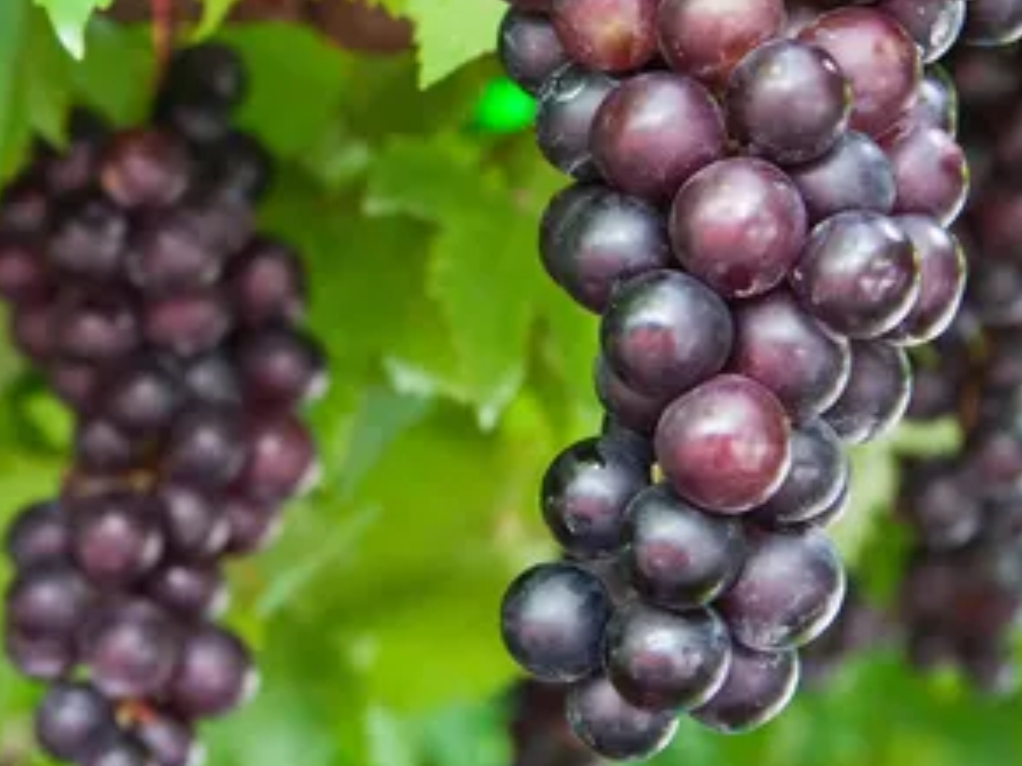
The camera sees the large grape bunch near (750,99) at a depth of 51.6cm.
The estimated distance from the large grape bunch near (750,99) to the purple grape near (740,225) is 2.1cm.
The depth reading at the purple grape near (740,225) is 50.9cm.
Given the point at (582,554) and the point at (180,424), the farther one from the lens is the point at (180,424).
